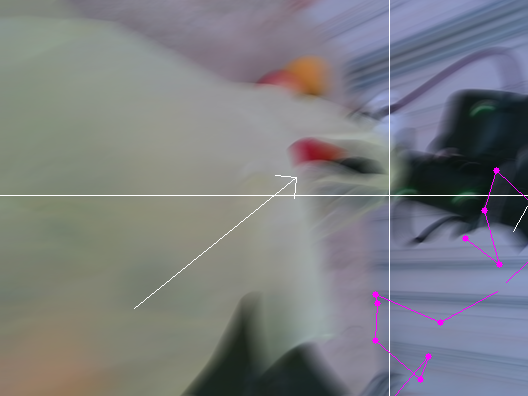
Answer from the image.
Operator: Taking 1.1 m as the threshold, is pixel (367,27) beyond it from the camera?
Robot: no
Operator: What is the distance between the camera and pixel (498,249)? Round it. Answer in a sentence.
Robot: The z-distance from the camera to pixel (498,249) is 0.62 m.
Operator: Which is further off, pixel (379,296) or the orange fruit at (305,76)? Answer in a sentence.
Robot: Between pixel (379,296) and the orange fruit at (305,76), the more distant from the lens is pixel (379,296).
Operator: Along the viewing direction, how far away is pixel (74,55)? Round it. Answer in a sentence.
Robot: From the lens, pixel (74,55) is about 0.24 m away.
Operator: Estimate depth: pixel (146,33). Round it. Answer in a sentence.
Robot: In this image, the depth of pixel (146,33) is roughly 0.31 m.
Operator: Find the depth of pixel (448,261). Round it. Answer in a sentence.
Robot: Pixel (448,261) appears at a camera distance of 0.67 m.
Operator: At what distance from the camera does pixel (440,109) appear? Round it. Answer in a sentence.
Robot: The scene depth at pixel (440,109) is 0.69 m.
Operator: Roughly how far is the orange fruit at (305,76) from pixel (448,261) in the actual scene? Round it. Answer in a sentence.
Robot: The actual distance between the orange fruit at (305,76) and pixel (448,261) is close to 0.51 m.
